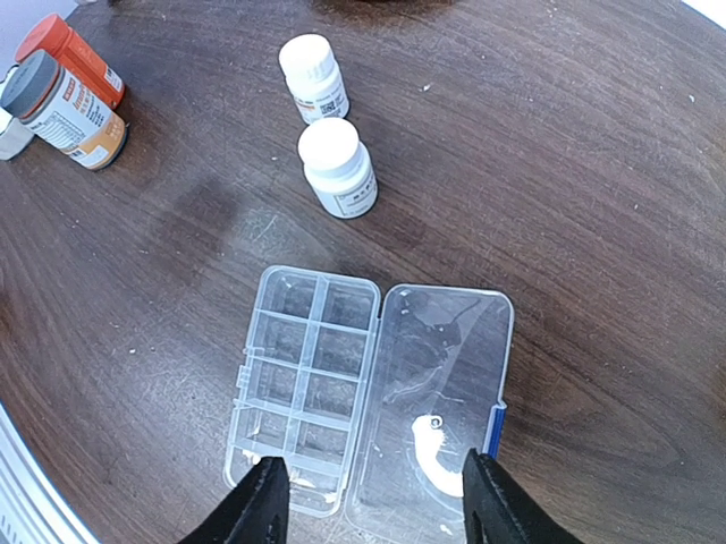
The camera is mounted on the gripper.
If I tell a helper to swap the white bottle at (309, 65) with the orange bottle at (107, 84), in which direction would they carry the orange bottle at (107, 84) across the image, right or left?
right
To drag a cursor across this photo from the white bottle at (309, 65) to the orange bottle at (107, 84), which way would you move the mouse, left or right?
left
